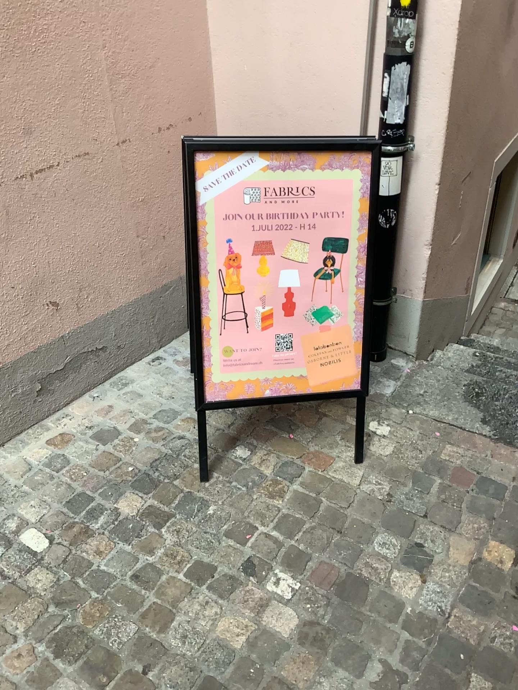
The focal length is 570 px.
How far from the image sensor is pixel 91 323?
238 cm

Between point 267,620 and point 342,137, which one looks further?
point 342,137

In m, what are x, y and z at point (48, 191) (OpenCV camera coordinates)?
(-0.73, -0.51, 2.01)

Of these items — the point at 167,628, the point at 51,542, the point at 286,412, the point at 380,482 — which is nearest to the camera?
the point at 167,628

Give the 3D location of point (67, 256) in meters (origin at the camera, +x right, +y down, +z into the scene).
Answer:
(-0.72, -0.31, 2.16)

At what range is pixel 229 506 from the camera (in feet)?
6.40

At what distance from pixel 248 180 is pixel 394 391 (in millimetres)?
1258

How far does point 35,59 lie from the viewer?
184cm

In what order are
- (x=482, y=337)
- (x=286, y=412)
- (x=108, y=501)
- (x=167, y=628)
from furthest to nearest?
1. (x=482, y=337)
2. (x=286, y=412)
3. (x=108, y=501)
4. (x=167, y=628)

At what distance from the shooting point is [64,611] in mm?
1596

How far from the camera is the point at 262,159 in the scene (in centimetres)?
183

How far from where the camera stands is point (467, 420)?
7.91 feet

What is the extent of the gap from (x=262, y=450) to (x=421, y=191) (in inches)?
47.9

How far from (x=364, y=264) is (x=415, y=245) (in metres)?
0.29

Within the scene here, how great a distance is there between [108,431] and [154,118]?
4.19 ft

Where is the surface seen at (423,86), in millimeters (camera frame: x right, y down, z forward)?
(608, -923, 2107)

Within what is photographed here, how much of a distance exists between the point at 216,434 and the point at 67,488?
58 centimetres

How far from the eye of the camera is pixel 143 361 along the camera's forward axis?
2697 millimetres

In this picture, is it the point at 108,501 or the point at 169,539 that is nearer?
the point at 169,539

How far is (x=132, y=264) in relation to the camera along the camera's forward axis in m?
2.49

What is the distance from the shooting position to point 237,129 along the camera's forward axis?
264 cm

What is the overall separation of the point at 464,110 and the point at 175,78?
138cm

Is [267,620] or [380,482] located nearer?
[267,620]
